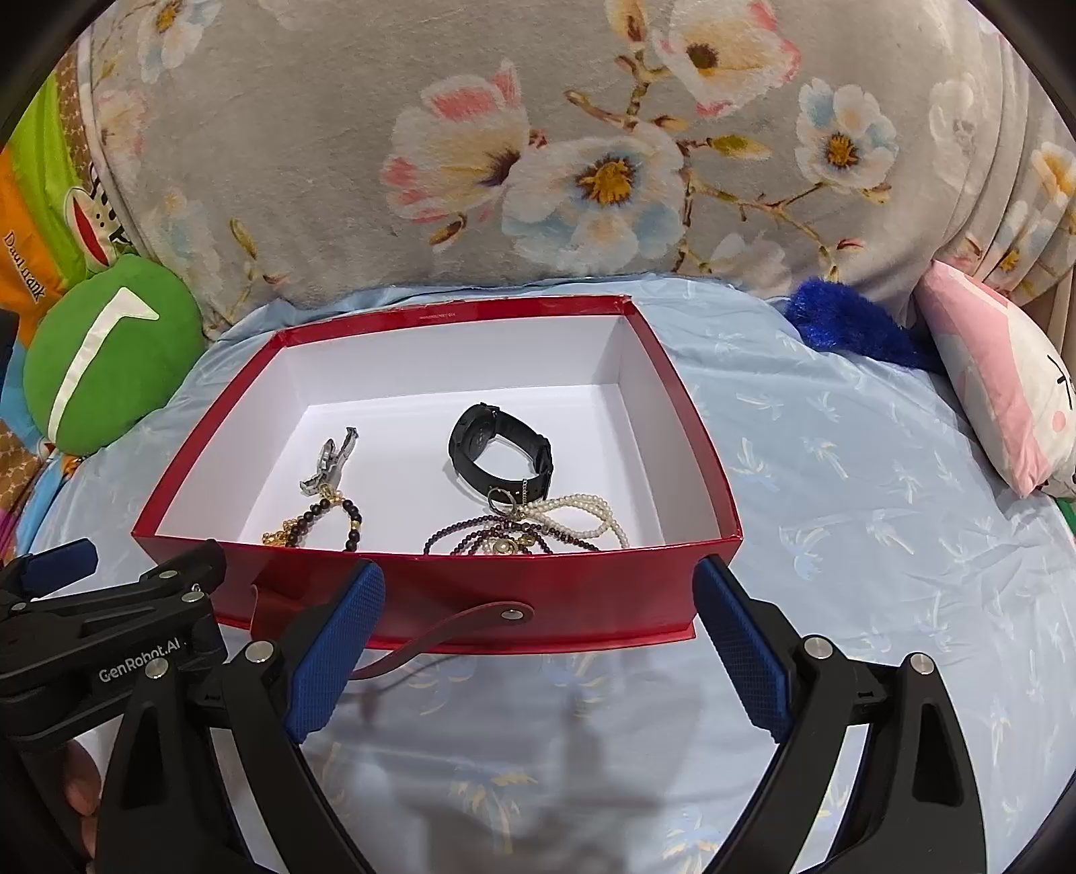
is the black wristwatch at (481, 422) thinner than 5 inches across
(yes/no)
Yes
